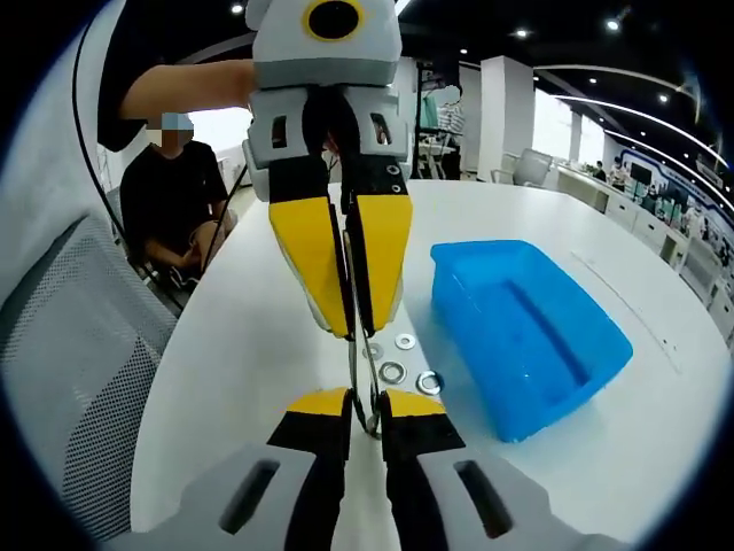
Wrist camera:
Input: depth of point column 309, row 309
1: 13 cm 2: 22 cm
Output: 2
Input: Guess how far point column 396, row 396 is from the lens.
1: 10 cm 2: 20 cm 3: 42 cm
Output: 1
Input: Is point column 427, row 196 more remote from the camera than point column 254, row 434?
1: Yes 2: No
Output: 1
Input: the depth at point column 385, row 210?
1: 15 cm 2: 4 cm 3: 8 cm
Output: 3
Input: Check if point column 336, row 303 is closer to camera than point column 202, row 364.
1: Yes 2: No
Output: 1
Input: Taking depth into account, what's the distance between point column 202, row 364 and point column 427, row 196?
1: 51 cm 2: 26 cm
Output: 1
